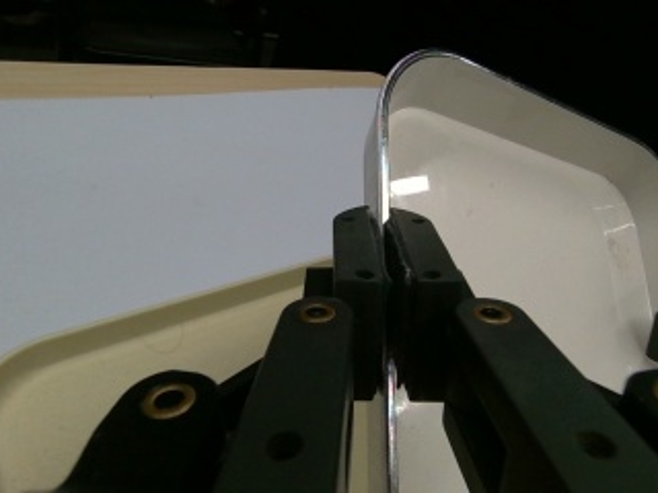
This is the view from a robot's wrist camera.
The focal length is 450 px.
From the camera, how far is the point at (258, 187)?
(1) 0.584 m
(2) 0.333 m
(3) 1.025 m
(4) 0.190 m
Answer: 2
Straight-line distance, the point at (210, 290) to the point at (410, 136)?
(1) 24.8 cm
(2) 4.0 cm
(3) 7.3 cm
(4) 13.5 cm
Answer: 4
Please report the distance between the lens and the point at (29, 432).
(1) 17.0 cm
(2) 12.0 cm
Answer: 1
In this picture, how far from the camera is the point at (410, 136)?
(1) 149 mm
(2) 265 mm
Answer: 1
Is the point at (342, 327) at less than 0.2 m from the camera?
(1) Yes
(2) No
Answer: 1
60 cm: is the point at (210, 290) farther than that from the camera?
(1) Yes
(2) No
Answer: 2
